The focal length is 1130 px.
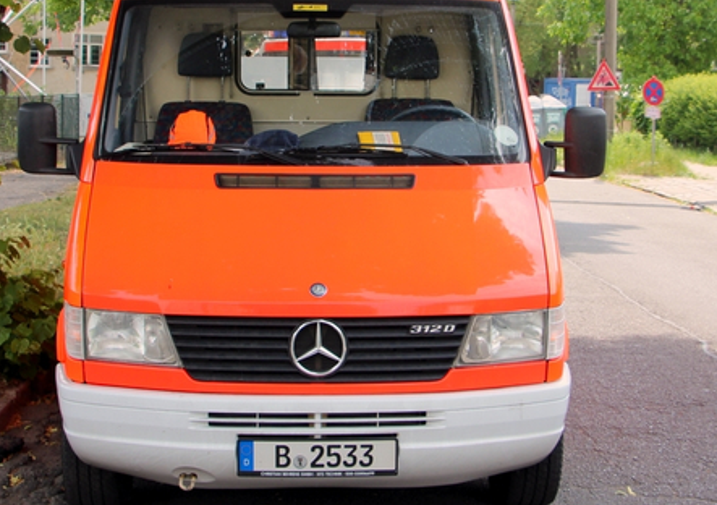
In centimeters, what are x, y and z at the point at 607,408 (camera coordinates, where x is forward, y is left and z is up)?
(661, -143, -89)

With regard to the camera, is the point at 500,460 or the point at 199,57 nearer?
the point at 500,460

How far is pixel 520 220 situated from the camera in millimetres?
4447

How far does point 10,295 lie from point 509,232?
127 inches

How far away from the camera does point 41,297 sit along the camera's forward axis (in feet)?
22.0

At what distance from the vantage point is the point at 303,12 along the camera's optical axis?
204 inches

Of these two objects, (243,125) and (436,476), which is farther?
(243,125)

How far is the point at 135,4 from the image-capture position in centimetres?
503

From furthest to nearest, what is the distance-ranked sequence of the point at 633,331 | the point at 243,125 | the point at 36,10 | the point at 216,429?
the point at 36,10 > the point at 633,331 > the point at 243,125 > the point at 216,429

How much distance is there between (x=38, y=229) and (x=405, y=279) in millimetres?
8838

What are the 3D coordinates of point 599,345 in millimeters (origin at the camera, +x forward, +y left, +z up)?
(8330, -1746, -672)

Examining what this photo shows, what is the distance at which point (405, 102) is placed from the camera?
208 inches

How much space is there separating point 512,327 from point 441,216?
0.51 metres

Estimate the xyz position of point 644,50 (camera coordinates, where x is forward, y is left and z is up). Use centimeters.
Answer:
(4205, -1056, 744)

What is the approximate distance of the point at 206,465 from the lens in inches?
161

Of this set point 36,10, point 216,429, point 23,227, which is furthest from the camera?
point 36,10

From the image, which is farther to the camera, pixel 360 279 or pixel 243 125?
pixel 243 125

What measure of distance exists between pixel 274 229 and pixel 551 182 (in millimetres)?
22549

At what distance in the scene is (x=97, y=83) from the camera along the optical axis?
16.5ft

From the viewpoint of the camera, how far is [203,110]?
516cm

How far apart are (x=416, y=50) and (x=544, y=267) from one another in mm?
1505

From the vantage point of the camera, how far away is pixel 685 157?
30.8 meters

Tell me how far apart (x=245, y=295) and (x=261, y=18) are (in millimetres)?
1748
